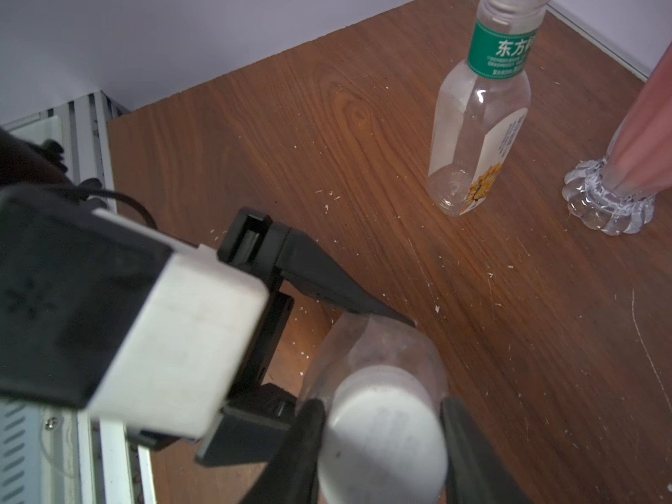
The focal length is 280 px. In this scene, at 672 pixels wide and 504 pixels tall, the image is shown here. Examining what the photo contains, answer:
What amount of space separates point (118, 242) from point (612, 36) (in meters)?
0.632

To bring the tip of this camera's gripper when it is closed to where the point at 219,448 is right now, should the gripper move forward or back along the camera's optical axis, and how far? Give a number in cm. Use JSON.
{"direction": "forward", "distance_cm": 2.2}

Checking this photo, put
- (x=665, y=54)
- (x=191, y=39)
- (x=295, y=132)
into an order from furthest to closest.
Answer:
(x=191, y=39) > (x=295, y=132) > (x=665, y=54)

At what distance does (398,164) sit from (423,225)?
88 mm

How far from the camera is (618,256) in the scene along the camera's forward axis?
0.872 feet

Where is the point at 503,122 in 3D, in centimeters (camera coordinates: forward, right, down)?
(20.3, 13.0, -9.3)

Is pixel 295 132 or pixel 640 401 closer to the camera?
pixel 640 401

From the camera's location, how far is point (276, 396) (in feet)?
0.501

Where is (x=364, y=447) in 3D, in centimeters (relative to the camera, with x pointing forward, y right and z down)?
(7.4, 0.8, 4.8)

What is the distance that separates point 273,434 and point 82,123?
0.523m

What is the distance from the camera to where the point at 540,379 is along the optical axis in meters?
0.235

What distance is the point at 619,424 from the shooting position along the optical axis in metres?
0.211

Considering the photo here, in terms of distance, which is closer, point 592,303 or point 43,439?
point 592,303

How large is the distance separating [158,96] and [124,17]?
98mm

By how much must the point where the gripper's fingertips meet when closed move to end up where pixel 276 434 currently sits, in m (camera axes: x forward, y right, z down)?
(0.028, -0.037, 0.020)

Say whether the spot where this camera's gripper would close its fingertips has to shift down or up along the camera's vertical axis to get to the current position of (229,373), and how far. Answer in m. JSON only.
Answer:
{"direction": "up", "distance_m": 0.028}

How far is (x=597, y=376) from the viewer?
0.228 metres

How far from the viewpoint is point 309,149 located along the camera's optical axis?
1.254 ft

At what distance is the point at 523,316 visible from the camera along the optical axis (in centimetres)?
25.8

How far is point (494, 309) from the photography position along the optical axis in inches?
10.46

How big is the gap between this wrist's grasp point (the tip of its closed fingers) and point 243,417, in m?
0.057

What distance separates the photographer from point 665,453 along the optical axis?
0.649 ft

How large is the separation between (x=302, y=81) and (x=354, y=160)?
169 millimetres

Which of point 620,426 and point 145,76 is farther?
point 145,76

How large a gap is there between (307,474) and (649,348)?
342 mm

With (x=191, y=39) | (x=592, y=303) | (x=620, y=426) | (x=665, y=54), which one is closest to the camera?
(x=665, y=54)

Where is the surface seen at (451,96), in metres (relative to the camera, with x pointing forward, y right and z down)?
(0.212, 0.092, -0.114)
